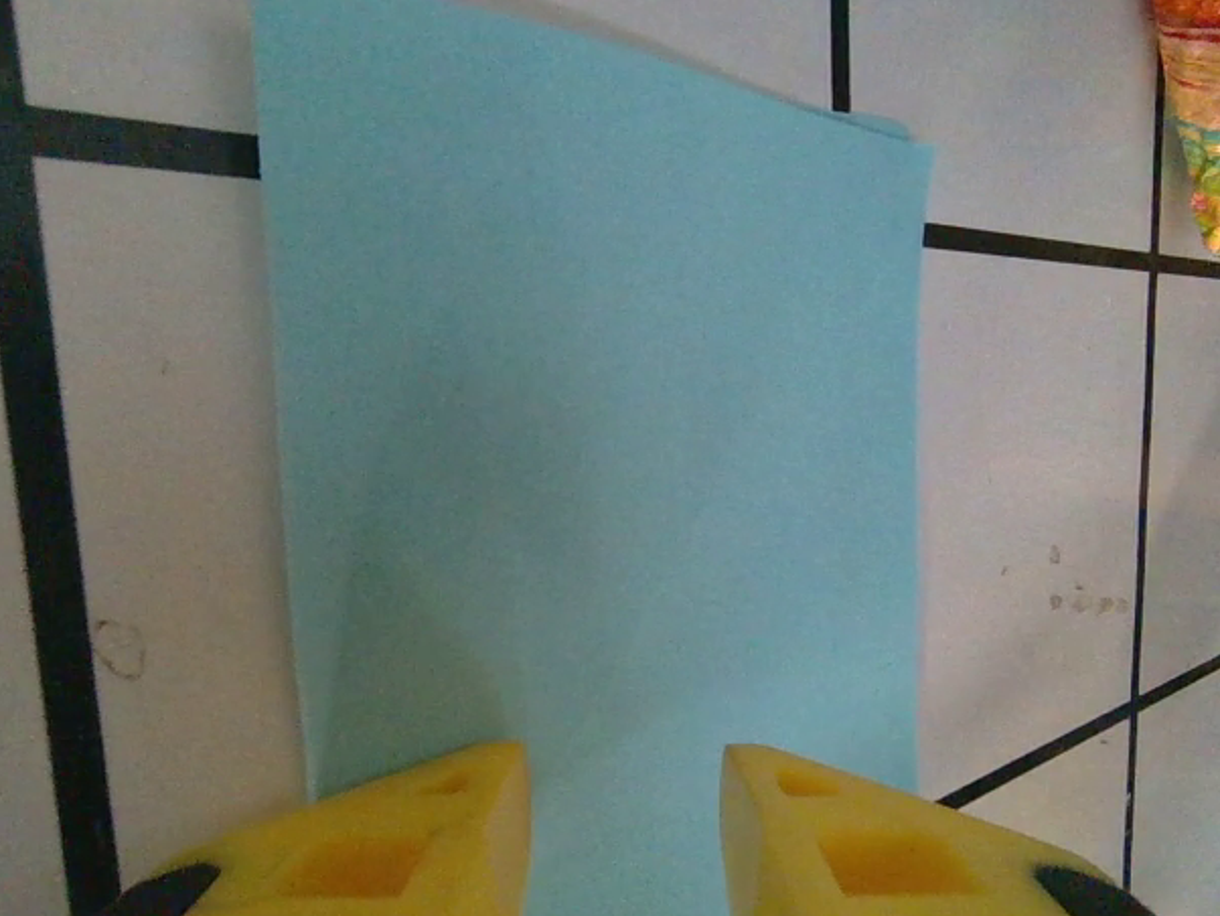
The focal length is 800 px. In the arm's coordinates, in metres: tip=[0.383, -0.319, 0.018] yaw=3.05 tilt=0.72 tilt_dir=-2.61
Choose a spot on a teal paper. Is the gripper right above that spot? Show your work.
Teal paper: at (596, 286)
Spot straight below the gripper: (584, 759)
Error right in the picture ≈ 0.002 m
Error up in the picture ≈ 0.057 m
Picture right, in the arm's axes = (cos(yaw), sin(yaw)) = (cos(3.05), sin(3.05)) = (-0.996, 0.091)
Picture up, in the arm's axes = (-sin(yaw), cos(yaw)) = (-0.091, -0.996)
Move = error right × picture right + error up × picture up = 0.002 × (-0.996, 0.091) + 0.057 × (-0.091, -0.996) = (-0.007, -0.057) m
Goal = tip + move = (0.383, -0.319) + (-0.007, -0.057) = (0.376, -0.376) m
Distance to move = √((-0.007)² + (-0.057)²) = 0.057 m
Lined up (within 0.02 m)? 0.057 ≥ 0.02, so no
